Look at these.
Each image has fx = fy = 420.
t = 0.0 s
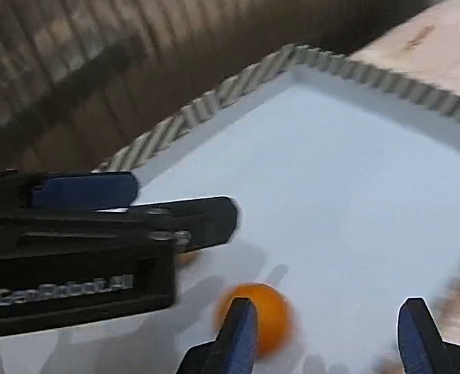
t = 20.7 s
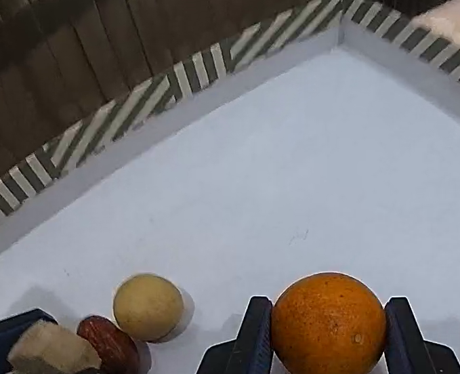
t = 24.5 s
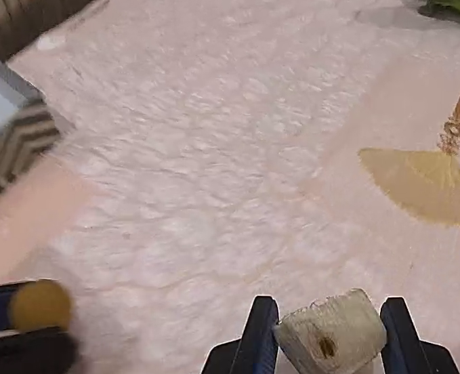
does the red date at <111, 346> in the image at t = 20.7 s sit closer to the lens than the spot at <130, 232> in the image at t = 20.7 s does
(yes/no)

yes

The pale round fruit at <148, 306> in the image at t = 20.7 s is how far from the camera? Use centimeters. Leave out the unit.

13.7

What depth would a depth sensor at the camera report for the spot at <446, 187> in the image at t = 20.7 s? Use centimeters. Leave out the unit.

16.0

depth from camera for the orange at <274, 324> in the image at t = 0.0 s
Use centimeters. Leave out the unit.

17.1

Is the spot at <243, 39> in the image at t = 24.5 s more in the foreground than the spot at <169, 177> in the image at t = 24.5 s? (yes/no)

no

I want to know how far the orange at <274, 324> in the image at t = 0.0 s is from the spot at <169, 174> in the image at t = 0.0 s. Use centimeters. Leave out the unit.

17.0

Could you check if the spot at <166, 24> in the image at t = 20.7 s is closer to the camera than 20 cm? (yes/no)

no

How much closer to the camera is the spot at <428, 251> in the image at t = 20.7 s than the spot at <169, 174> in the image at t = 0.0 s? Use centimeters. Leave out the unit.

16.8

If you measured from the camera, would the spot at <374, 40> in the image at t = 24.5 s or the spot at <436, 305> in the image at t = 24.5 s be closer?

spot at <436, 305> in the image at t = 24.5 s

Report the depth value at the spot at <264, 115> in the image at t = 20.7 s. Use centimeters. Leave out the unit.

21.1

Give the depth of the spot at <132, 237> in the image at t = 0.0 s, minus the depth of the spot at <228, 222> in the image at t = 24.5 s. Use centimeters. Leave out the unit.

-8.7

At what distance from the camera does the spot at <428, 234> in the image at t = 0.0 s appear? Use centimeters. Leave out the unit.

20.1

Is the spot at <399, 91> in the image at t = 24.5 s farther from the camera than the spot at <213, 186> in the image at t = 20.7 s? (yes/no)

yes

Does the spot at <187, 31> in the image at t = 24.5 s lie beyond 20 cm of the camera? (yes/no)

yes

